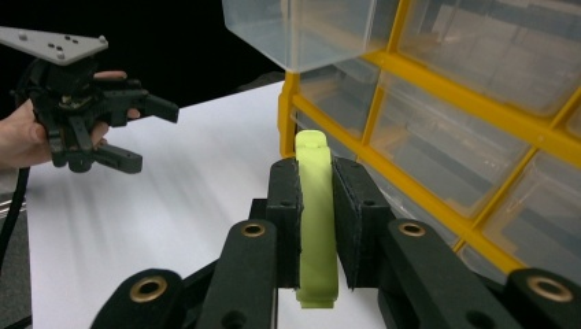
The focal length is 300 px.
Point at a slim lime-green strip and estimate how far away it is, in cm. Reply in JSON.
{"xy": [315, 220], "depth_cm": 8.8}
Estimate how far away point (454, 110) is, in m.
0.214
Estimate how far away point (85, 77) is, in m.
0.290
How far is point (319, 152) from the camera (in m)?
0.096
